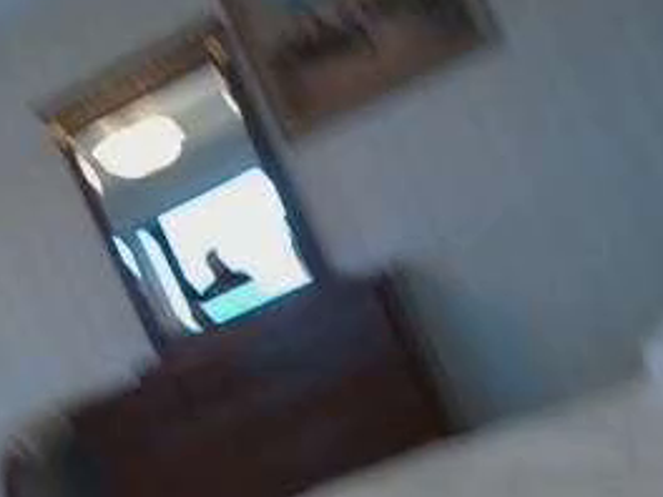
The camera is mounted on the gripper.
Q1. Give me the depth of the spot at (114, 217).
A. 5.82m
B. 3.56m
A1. B. 3.56m

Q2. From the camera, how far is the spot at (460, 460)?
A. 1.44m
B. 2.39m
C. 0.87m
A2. A. 1.44m

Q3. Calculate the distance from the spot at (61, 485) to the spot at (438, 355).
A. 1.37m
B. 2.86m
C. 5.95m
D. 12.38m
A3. A. 1.37m

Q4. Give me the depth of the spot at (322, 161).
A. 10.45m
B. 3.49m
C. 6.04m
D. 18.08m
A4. B. 3.49m

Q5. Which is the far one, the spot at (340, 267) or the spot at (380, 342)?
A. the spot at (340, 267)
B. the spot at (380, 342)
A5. A. the spot at (340, 267)

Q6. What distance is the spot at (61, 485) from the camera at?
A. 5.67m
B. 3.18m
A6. B. 3.18m

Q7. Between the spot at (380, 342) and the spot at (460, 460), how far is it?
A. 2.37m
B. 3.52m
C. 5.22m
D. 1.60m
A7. D. 1.60m

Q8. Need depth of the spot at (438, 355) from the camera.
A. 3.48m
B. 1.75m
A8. A. 3.48m

